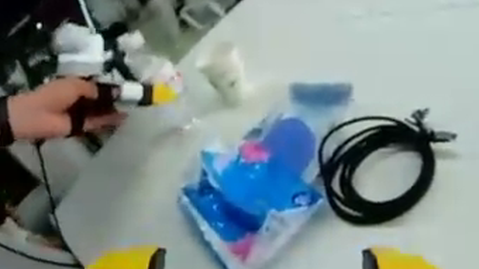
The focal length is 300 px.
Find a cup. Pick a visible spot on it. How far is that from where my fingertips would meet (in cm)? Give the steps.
Where the fingertips would meet: at (280, 231), depth ≈ 12.8 cm
Cup: at (221, 68), depth ≈ 43.4 cm
Ahead = object depth − fingertip depth = 43.4 − 12.8 = 30.6 cm
Right of the fingertips ≈ -6.0 cm
Down from the fingertips ≈ -11.6 cm
Total distance = √(ahead² + right² + down²) = √(30.6² + (-6.0)² + (-11.6)²) = 33.3 cm
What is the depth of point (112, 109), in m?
0.38
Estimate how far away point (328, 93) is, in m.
0.34
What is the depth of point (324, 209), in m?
0.26
